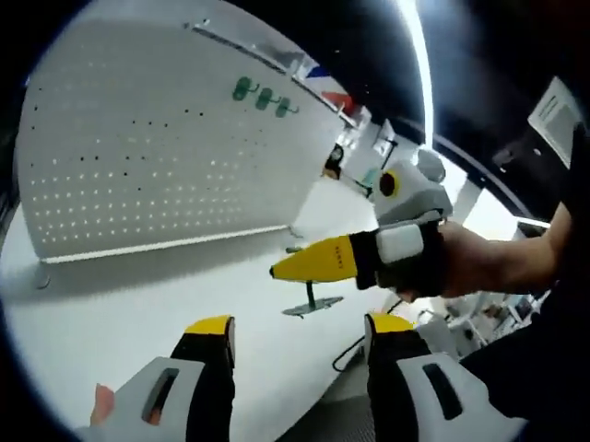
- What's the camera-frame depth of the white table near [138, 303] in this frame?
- Approx. 20.4cm
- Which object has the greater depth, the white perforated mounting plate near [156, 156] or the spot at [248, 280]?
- The spot at [248, 280]
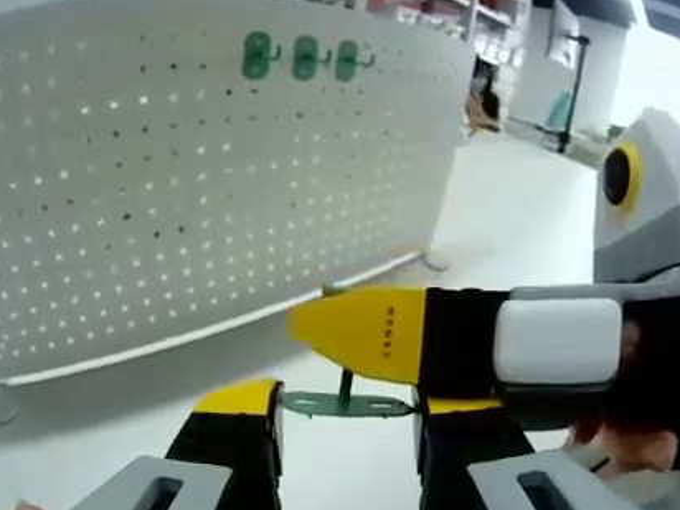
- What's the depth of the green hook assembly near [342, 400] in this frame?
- Approx. 10.5cm
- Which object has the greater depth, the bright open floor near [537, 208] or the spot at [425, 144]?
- The bright open floor near [537, 208]
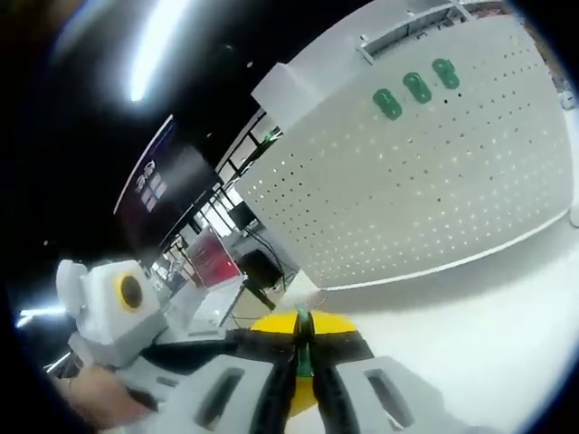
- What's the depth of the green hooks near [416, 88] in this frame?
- Approx. 16.9cm
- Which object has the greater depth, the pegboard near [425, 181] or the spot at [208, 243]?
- The spot at [208, 243]
